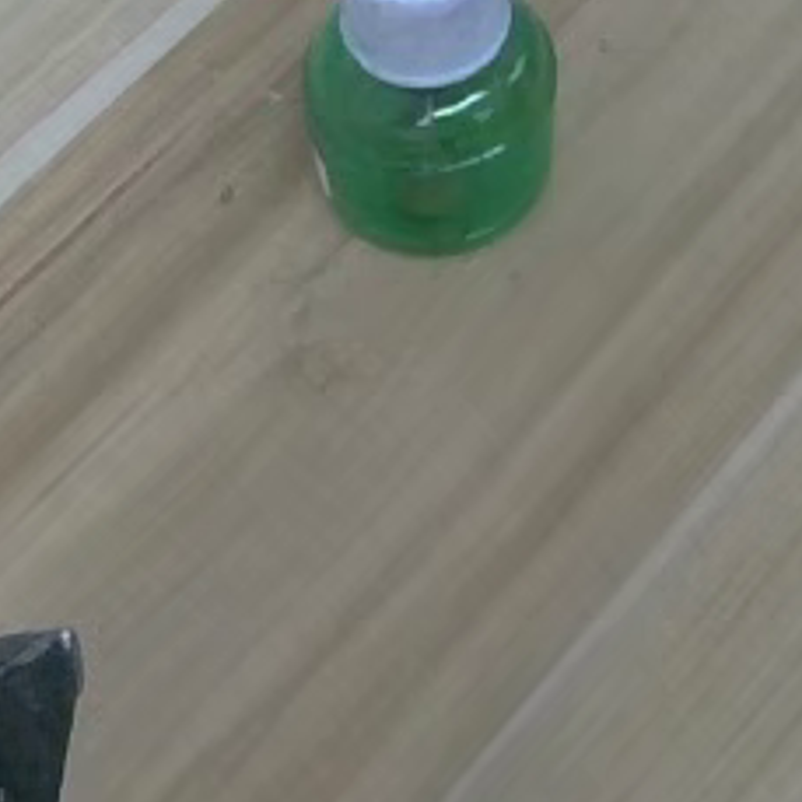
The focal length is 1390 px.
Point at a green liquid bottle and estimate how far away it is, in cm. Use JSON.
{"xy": [432, 57], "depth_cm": 21.7}
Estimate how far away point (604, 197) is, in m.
0.264
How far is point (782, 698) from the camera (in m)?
0.229
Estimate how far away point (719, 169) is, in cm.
26.5
